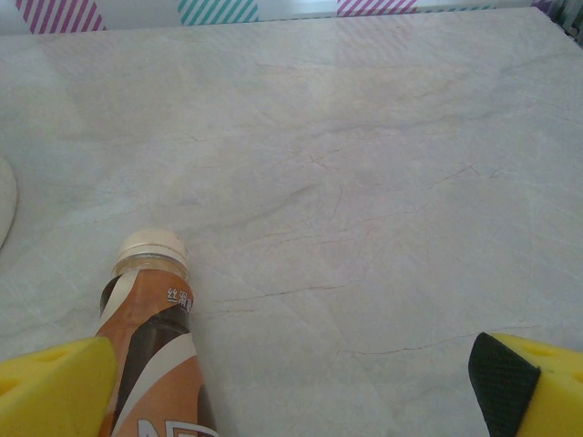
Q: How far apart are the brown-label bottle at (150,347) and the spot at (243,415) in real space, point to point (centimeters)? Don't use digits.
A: Five centimetres.
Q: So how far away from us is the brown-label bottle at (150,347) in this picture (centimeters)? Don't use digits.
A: Twelve centimetres.
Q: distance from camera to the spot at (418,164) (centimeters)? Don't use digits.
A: Twenty-three centimetres.
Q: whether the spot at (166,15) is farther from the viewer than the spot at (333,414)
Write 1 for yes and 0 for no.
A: 1
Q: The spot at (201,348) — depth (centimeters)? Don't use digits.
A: Sixteen centimetres.
